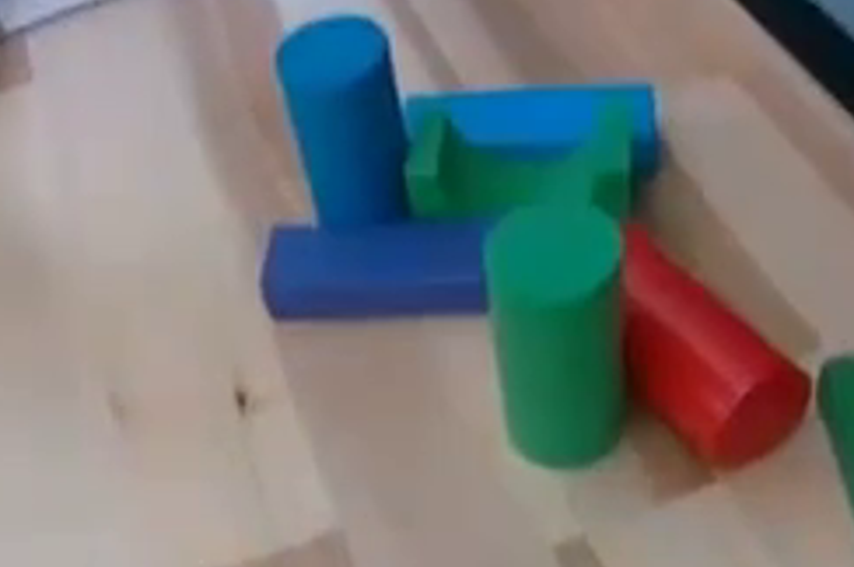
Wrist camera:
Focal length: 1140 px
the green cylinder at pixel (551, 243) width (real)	2.6 centimeters
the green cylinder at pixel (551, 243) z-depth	23.7 centimeters
